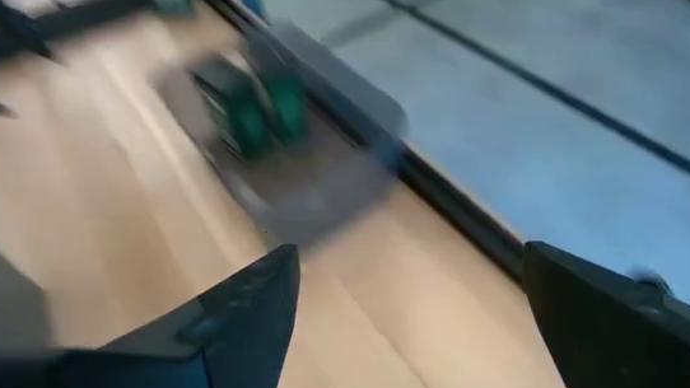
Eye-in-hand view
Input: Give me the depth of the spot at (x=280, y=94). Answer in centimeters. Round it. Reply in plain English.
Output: The camera is separated from the spot at (x=280, y=94) by 36 centimetres.
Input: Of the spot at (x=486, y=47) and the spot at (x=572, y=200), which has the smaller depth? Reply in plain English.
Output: In this photo, of the spot at (x=486, y=47) and the spot at (x=572, y=200), the one closer to the camera is the spot at (x=572, y=200).
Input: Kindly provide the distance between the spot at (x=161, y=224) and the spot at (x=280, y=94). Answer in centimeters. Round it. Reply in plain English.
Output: As the crow flies, the spot at (x=161, y=224) to the spot at (x=280, y=94) is 15 centimetres.
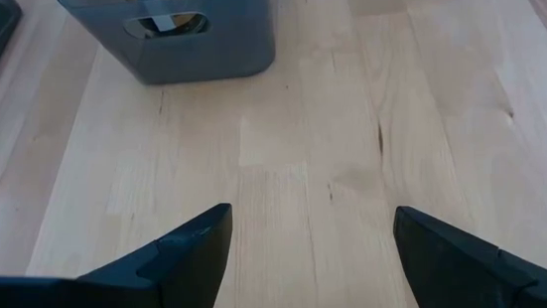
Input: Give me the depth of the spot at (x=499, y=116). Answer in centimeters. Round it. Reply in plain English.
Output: The camera is separated from the spot at (x=499, y=116) by 21 centimetres.
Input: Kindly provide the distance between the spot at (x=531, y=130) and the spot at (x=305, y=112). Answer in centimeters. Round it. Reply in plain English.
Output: As the crow flies, the spot at (x=531, y=130) to the spot at (x=305, y=112) is 15 centimetres.
